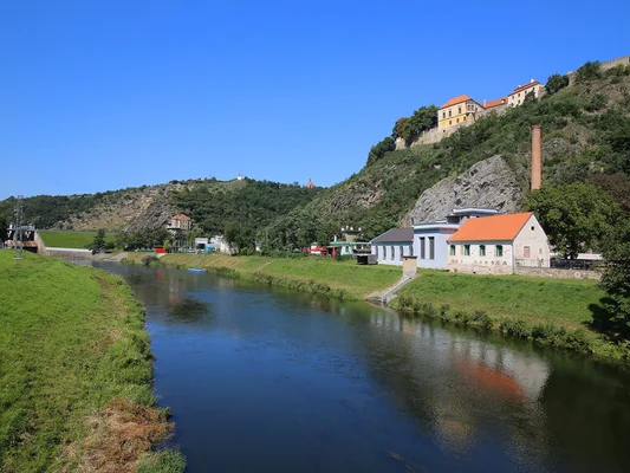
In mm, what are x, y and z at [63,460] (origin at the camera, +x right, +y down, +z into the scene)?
(-6109, 5438, 10890)

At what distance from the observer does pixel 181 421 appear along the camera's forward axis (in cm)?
1544

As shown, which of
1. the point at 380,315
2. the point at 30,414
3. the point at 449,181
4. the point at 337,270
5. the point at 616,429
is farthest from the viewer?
the point at 449,181

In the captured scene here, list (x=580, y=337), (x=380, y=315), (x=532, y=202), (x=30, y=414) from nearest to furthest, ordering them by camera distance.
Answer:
1. (x=30, y=414)
2. (x=580, y=337)
3. (x=380, y=315)
4. (x=532, y=202)

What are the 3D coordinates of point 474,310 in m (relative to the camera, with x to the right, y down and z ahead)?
(11.64, 5.40, 32.70)

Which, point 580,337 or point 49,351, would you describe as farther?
point 580,337

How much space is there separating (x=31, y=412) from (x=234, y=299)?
33.9 metres

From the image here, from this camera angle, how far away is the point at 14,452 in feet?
34.1

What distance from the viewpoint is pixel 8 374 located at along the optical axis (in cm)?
1332

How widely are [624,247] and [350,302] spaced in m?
25.5

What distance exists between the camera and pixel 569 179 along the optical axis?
5749 centimetres

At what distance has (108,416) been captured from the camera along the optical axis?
13.4m

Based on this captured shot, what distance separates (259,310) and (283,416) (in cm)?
2310

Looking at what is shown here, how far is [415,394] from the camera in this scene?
18.5 m

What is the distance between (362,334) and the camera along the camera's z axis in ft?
96.9

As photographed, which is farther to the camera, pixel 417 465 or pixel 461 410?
pixel 461 410

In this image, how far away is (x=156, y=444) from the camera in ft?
43.8

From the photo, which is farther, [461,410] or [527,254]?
[527,254]

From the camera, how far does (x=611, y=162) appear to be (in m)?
59.5

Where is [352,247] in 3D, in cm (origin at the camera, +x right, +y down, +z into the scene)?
(657, 197, 7787)

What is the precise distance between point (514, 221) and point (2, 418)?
38.9 m

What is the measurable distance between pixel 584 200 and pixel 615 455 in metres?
32.7

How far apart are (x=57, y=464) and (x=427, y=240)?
42.8m
